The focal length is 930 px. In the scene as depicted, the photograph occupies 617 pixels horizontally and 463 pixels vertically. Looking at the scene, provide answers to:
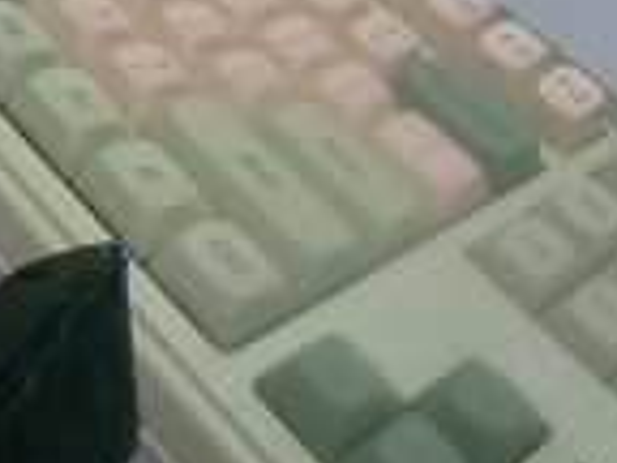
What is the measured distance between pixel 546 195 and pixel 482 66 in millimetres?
39

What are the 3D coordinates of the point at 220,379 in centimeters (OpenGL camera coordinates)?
(-1.4, -2.5, -15.6)

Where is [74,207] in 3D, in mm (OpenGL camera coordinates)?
(-42, 4, -174)

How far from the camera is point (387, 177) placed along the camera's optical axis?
0.191 meters

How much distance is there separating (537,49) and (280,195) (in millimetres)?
86

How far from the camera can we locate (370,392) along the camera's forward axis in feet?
0.502

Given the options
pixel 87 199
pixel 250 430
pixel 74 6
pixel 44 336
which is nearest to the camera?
pixel 44 336

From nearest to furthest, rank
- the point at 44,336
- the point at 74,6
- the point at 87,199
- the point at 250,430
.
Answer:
1. the point at 44,336
2. the point at 250,430
3. the point at 87,199
4. the point at 74,6

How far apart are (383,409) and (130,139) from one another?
0.073 m

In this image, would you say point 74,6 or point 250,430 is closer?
point 250,430

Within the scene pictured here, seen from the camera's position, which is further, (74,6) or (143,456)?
(74,6)

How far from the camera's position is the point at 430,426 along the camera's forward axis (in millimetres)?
152

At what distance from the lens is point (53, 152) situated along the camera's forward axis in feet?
0.591

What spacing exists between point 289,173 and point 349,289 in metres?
0.027

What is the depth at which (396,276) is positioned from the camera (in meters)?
0.180

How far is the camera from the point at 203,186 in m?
0.182

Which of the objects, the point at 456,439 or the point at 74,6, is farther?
the point at 74,6

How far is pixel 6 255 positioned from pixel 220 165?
1.71 inches

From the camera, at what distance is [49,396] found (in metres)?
0.078

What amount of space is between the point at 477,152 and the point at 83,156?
83 mm

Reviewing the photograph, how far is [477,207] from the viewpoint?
0.198m

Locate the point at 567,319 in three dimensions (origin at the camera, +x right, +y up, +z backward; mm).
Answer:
(51, -17, -178)

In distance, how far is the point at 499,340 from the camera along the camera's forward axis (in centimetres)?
17.5
